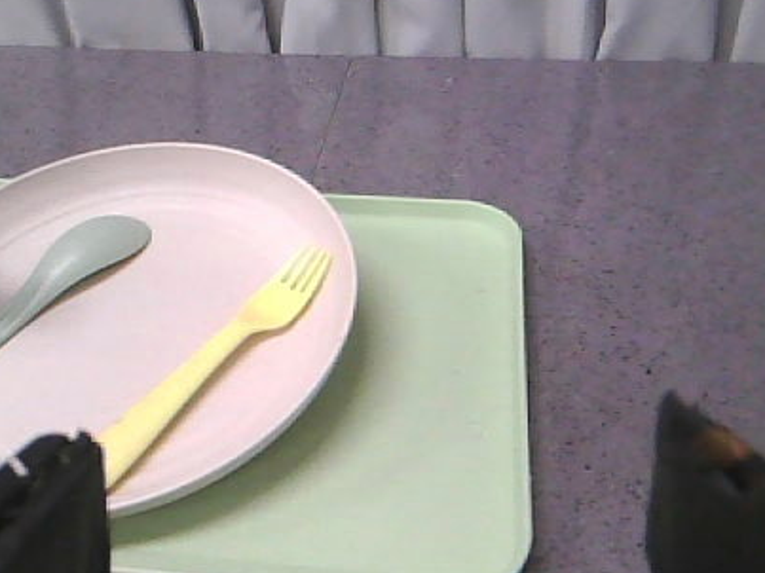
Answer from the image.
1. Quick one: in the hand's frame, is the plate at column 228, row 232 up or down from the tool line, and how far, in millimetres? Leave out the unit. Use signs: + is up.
-105
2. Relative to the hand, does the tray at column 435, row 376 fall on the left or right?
right
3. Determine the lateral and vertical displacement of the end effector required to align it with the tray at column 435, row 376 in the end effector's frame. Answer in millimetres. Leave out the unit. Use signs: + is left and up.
(-33, -138)
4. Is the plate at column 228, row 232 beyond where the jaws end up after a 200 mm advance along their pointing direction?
yep
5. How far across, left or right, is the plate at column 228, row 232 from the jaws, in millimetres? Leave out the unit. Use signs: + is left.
73
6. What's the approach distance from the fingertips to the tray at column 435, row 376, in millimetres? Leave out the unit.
280
